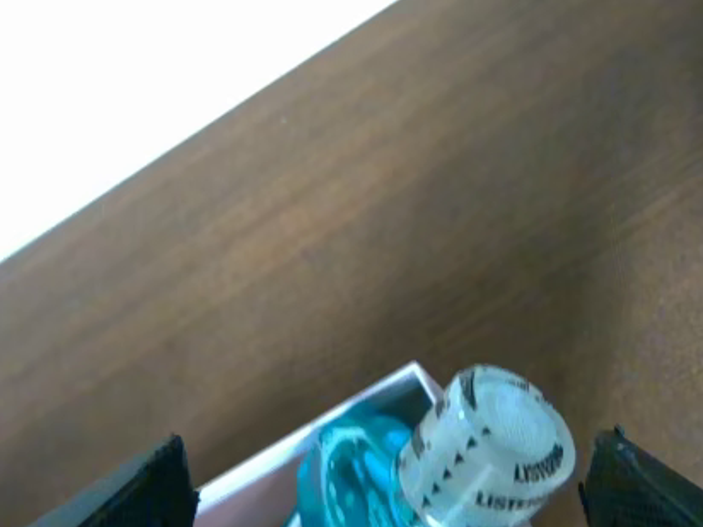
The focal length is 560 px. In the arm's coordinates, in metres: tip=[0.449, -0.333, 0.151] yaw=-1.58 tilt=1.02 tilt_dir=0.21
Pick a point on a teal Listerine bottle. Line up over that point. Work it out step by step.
Teal Listerine bottle: at (417, 498)
Spot straight below the gripper: (434, 488)
Offset right in the image ≈ -0.005 m
Offset up in the image ≈ -0.001 m
Image right, in the arm's axes = (cos(yaw), sin(yaw)) = (cos(-1.58), sin(-1.58)) = (-0.009, -1.000)
Image up, in the arm's axes = (-sin(yaw), cos(yaw)) = (1.000, -0.009)
Move = offset right × image right + offset up × image up = -0.005 × (-0.009, -1.000) + (-0.001) × (1.000, -0.009) = (-0.001, 0.005) m
Goal = tip + move = (0.449, -0.333) + (-0.001, 0.005) = (0.448, -0.328) m
Length of the move = √((-0.001)² + 0.005²) = 0.005 m
Lined up already (within 0.02 m)? 0.005 < 0.02, so yes
